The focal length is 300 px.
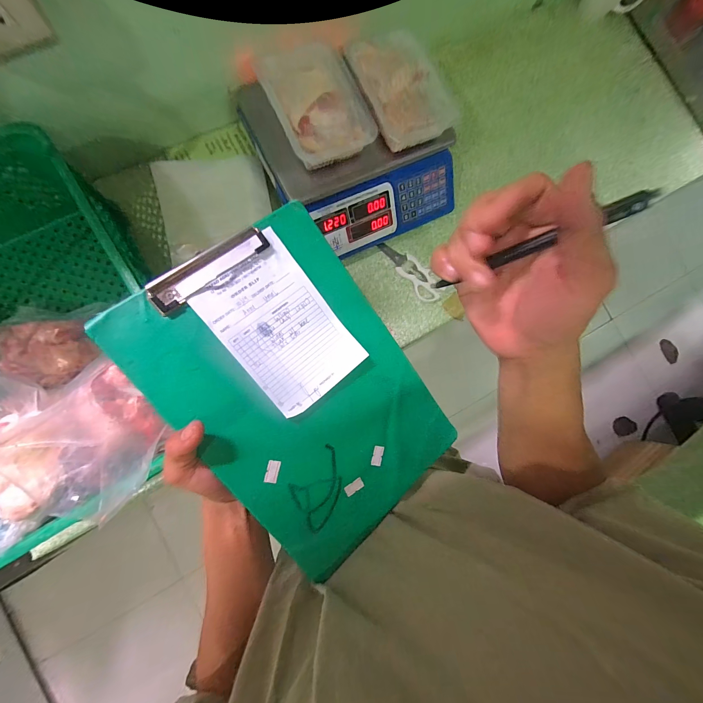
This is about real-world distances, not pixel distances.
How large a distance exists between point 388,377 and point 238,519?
8.46 inches

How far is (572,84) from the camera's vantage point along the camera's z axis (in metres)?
0.75

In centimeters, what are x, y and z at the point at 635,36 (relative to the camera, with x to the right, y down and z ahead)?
(72.9, -81.0, 77.4)

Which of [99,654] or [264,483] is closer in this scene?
[264,483]

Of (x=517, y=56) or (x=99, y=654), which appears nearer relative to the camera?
(x=517, y=56)

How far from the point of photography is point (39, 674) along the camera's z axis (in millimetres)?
1100

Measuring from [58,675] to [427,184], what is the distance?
2053 mm

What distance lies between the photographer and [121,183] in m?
0.60

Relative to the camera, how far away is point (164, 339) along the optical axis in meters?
0.27

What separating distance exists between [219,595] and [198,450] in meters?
0.15

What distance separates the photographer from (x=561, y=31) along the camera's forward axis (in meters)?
0.75

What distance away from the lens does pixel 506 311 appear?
23.8cm

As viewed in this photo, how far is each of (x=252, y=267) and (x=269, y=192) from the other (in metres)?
0.38

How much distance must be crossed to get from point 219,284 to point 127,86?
0.49 meters

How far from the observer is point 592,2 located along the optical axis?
0.76 m

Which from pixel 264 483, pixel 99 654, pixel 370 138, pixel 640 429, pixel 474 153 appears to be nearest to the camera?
pixel 264 483

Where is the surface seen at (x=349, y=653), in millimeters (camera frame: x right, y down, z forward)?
(-1, 202, 202)

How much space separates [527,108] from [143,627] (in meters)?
2.26

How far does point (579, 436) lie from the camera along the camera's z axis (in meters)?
0.28

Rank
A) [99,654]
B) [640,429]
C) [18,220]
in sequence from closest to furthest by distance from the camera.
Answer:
[18,220]
[99,654]
[640,429]

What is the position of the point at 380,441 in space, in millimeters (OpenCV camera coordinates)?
(32, 101, 338)

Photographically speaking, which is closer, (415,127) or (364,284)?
(415,127)

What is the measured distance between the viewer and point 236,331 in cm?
28.9
